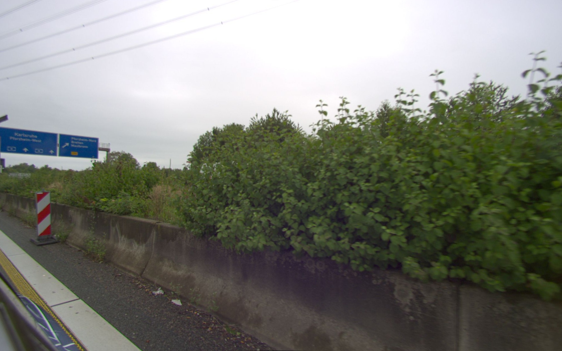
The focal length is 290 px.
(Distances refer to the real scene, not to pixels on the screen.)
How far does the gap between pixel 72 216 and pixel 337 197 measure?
7.04 m

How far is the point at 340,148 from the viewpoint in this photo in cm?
278

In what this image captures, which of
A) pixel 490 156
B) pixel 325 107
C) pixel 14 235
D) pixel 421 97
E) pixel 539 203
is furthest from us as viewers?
pixel 14 235

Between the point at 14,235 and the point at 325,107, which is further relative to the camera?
the point at 14,235

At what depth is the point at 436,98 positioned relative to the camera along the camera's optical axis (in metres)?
2.60

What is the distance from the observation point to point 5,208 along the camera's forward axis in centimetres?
1396

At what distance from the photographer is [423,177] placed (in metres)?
2.07

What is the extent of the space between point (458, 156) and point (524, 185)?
16.5 inches

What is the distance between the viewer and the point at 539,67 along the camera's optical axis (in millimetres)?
1594

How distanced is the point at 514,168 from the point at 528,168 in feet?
0.31

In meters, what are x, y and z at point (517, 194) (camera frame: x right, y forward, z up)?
(1.33, 1.62, -0.11)

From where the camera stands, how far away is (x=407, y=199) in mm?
2124

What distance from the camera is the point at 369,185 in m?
2.31

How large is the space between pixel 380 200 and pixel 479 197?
2.48 ft

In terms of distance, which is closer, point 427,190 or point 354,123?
point 427,190

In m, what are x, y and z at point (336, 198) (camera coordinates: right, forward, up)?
(0.57, 2.78, -0.22)

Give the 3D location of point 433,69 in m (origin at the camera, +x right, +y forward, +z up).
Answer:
(1.12, 2.07, 0.73)

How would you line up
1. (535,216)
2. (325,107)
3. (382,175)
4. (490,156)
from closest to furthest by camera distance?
(535,216)
(490,156)
(382,175)
(325,107)

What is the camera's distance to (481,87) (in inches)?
82.7

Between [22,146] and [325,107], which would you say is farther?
[22,146]

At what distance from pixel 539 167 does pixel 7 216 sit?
1682 cm

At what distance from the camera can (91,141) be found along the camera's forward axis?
59.5 metres

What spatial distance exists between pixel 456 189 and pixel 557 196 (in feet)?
1.64
